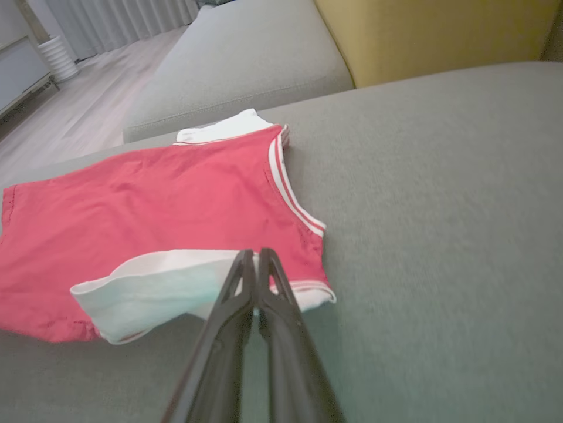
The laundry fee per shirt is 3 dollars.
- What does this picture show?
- A red garment with white sleeves lies on grey upholstery in front of a dark gripper, with a yellow cushion and a pale floor behind.
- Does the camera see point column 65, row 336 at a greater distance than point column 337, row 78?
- No
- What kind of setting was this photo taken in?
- Indoors, likely a living room
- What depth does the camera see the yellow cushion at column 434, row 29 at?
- 0.511 metres
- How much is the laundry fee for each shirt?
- The laundry fee is 3 dollars per shirt.
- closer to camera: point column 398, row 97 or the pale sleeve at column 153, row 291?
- The pale sleeve at column 153, row 291
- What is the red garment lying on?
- The grey upholstered seat
